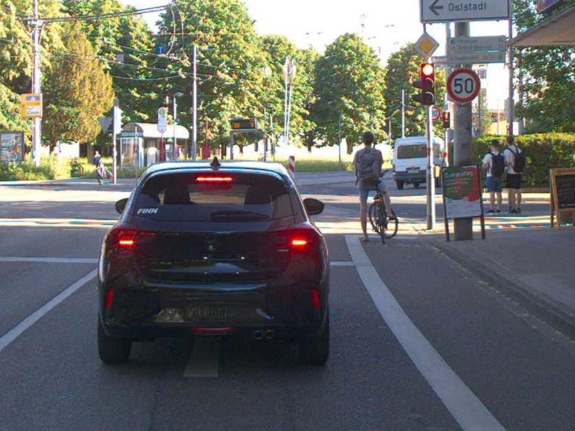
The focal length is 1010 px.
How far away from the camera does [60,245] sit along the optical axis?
53.1 ft

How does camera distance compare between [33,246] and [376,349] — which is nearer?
[376,349]

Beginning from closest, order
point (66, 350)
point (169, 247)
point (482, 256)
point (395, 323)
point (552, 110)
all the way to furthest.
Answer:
point (169, 247)
point (66, 350)
point (395, 323)
point (482, 256)
point (552, 110)

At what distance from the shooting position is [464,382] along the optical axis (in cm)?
709

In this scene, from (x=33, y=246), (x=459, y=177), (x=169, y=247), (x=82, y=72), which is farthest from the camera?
(x=82, y=72)

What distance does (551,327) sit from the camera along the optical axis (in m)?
9.11

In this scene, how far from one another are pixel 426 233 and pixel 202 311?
13.3 meters

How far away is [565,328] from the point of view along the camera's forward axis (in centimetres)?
905

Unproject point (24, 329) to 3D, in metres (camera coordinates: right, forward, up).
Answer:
(-2.27, 8.70, -0.94)

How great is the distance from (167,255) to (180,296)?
296mm

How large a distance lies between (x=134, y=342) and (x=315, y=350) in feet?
4.44

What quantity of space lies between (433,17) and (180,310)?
39.1 ft

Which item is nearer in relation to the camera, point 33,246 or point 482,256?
point 482,256

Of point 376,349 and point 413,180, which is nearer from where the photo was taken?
point 376,349

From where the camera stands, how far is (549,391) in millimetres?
6726

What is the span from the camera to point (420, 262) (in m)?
14.5

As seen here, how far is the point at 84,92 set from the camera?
61.8m

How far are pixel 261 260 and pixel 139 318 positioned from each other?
924mm

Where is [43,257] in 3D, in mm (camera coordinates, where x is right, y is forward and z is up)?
(-3468, 14294, -575)

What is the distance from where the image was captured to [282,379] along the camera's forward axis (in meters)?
6.94

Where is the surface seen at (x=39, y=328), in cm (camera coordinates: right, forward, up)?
(-214, 869, -92)

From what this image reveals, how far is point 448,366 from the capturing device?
745cm

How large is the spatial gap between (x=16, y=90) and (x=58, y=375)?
5894 centimetres
